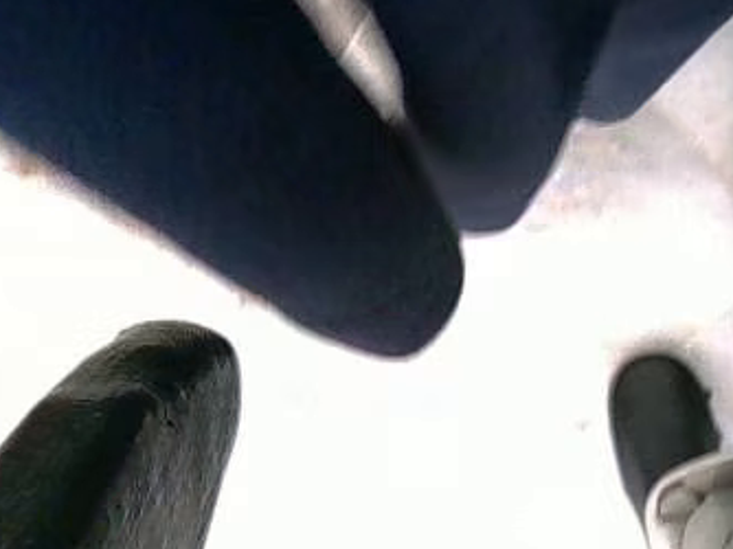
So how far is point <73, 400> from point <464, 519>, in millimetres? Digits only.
559

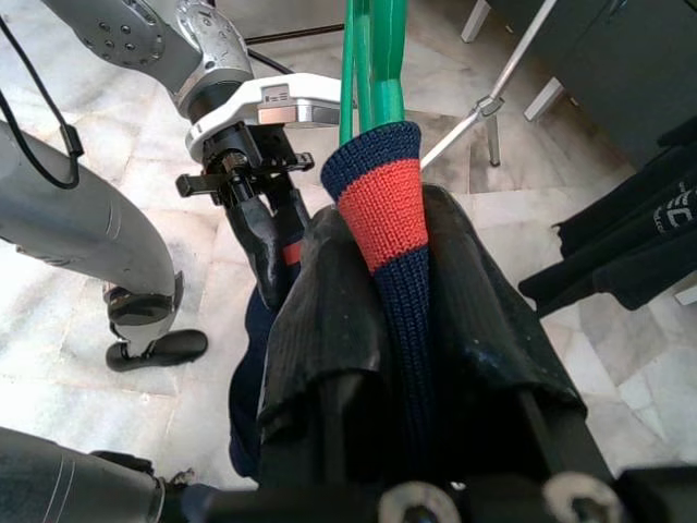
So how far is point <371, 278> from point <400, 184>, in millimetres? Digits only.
14

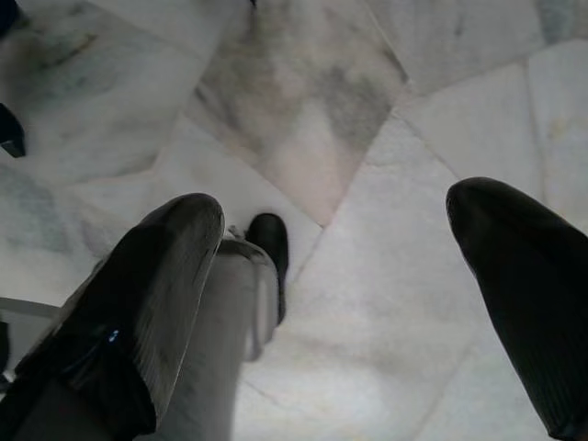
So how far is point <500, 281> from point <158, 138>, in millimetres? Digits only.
625

